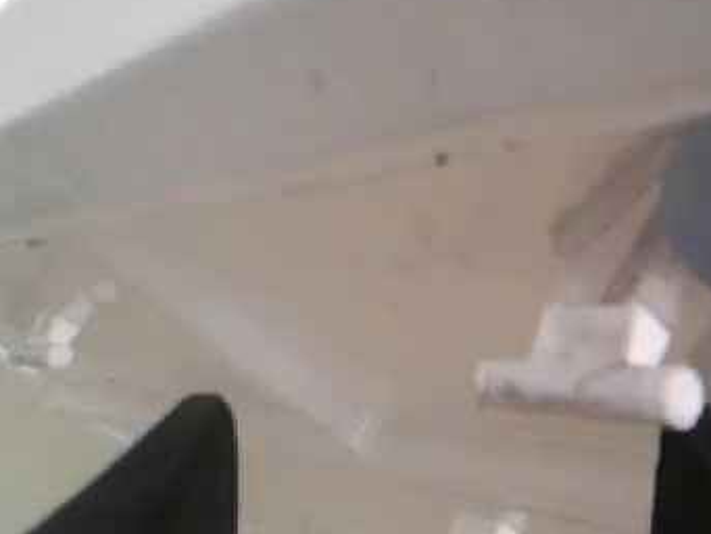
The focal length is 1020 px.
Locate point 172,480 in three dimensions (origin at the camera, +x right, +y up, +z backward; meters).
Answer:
(-0.016, -0.019, -0.098)

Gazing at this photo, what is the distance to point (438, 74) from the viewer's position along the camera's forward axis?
0.09m

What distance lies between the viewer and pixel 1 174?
0.16 m

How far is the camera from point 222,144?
0.12 metres

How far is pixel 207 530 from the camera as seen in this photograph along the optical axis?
0.11 m

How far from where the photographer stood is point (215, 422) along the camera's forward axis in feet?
0.37

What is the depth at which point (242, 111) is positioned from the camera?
108 millimetres

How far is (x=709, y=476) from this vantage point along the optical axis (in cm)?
9.7

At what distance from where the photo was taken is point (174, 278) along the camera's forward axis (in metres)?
0.19

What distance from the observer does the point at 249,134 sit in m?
0.11

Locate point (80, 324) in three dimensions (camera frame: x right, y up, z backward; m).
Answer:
(-0.064, -0.013, -0.252)
